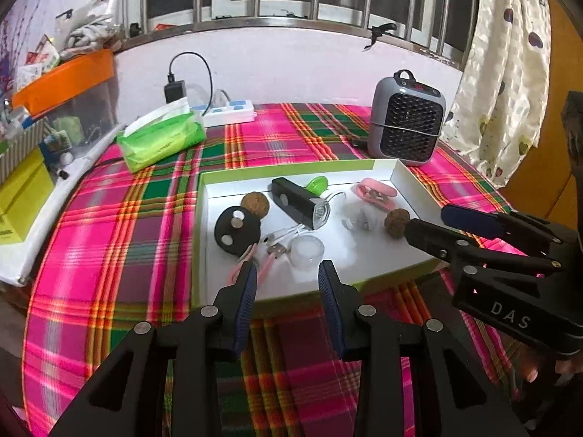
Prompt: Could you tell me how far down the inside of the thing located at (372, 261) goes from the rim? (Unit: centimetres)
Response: 3

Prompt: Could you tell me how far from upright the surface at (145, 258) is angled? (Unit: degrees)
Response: 90

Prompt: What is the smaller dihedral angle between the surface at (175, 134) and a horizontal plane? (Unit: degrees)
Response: 27

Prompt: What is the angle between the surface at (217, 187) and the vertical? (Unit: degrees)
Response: 3

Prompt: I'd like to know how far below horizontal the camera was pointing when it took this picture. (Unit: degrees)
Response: 46

